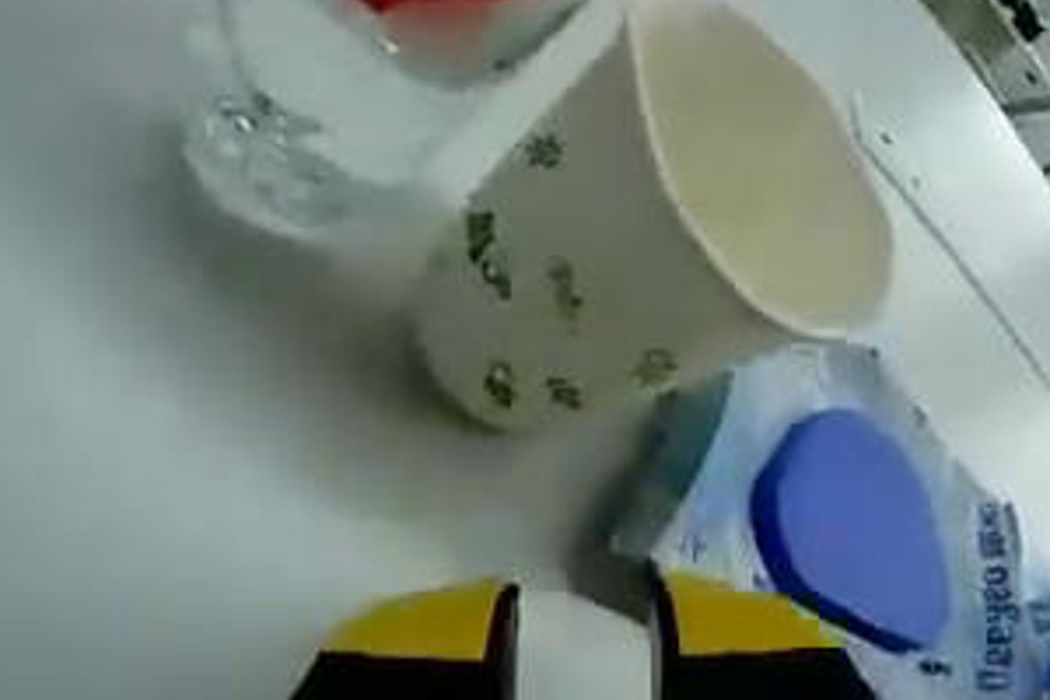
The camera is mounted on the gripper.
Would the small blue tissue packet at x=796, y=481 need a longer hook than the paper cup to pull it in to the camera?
yes

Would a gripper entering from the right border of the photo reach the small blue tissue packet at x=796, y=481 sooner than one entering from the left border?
yes

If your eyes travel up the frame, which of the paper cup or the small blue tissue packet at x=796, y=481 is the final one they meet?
the paper cup

